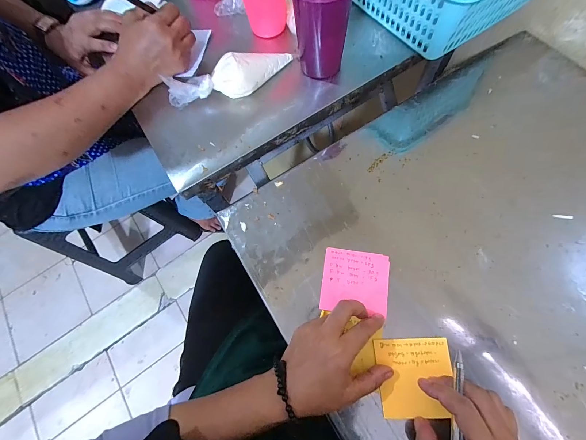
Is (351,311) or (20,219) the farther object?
(20,219)

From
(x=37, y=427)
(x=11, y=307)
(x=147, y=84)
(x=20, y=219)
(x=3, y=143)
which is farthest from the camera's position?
(x=11, y=307)

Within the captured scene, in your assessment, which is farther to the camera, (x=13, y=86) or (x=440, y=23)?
(x=13, y=86)

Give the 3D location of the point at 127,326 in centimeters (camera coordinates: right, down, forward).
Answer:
(-62.3, 40.4, 100.7)

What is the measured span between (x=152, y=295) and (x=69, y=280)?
0.368 metres

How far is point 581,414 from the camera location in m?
0.263

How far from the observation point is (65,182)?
550 millimetres

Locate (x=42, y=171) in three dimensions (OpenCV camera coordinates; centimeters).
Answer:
(-33.4, -6.5, 35.5)

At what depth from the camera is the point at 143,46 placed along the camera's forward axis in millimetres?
358

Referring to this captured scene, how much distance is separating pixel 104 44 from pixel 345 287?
54.1 centimetres

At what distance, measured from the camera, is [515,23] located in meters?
0.454

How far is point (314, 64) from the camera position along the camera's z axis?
1.262ft

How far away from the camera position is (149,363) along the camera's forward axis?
0.966 m

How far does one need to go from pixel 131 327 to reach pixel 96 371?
17.3 cm

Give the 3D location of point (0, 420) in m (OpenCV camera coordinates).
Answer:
(-1.002, 0.688, 0.912)

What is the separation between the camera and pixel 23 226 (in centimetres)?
57.6

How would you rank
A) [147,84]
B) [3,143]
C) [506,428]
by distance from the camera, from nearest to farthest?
[506,428]
[3,143]
[147,84]

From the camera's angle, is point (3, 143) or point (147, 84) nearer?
point (3, 143)

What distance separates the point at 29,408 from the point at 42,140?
3.707ft

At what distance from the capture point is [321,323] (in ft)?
0.927

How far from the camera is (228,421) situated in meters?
0.266

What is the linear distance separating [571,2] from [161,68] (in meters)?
0.606

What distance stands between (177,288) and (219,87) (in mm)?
875
